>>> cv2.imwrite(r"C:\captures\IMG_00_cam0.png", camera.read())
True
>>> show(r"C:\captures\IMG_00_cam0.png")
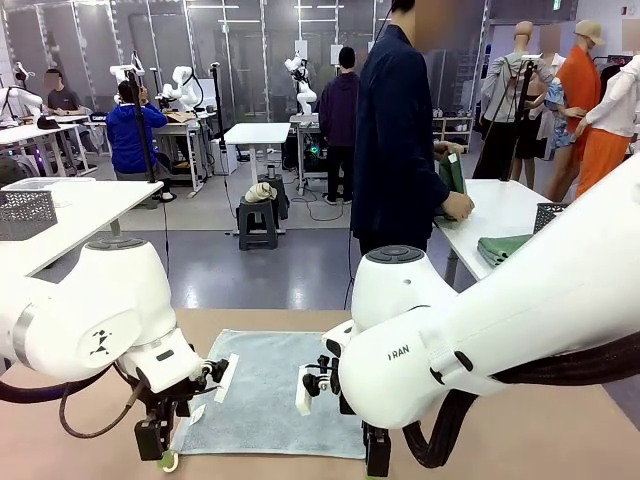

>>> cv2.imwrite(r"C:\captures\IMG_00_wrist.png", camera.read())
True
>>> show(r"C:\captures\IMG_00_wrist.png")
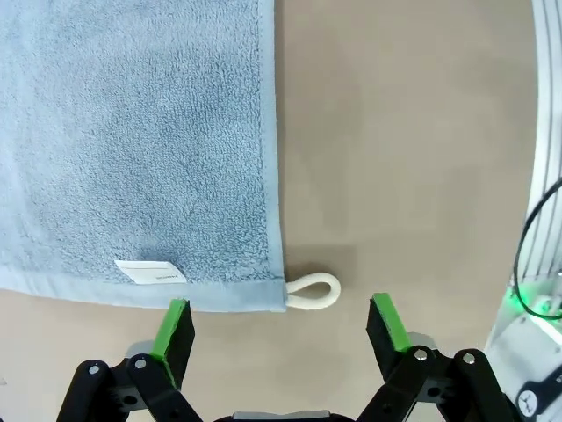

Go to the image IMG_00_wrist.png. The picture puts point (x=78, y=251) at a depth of 17 cm.
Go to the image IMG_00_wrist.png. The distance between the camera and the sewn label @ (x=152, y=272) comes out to 17 cm.
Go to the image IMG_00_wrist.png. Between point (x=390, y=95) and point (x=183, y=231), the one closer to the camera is point (x=390, y=95).
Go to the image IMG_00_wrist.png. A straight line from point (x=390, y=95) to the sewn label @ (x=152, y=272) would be 16 cm long.
